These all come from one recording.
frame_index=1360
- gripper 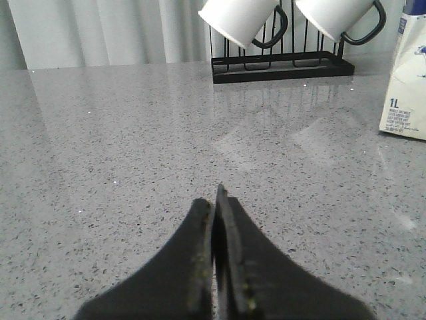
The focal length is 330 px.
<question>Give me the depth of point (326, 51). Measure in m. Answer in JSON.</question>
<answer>{"result_m": 0.630}</answer>
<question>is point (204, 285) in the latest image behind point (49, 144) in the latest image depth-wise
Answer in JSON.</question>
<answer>{"result": false}</answer>
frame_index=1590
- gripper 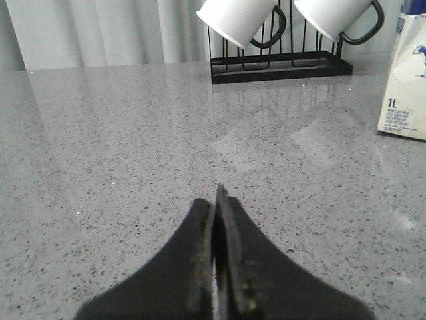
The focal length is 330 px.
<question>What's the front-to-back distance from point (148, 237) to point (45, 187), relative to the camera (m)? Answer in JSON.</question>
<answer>{"result_m": 0.062}</answer>
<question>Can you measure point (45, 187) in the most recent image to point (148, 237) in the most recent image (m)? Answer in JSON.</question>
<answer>{"result_m": 0.120}</answer>
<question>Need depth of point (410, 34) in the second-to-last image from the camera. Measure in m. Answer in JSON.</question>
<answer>{"result_m": 0.285}</answer>
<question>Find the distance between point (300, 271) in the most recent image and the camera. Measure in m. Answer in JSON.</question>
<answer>{"result_m": 0.071}</answer>
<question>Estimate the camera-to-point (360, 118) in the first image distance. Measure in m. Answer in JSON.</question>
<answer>{"result_m": 0.375}</answer>
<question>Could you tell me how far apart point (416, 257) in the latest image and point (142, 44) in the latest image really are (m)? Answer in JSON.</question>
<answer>{"result_m": 0.627}</answer>
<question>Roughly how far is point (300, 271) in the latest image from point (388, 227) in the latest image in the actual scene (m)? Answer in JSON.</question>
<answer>{"result_m": 0.171}</answer>
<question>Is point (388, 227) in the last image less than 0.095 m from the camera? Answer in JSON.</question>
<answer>{"result": false}</answer>
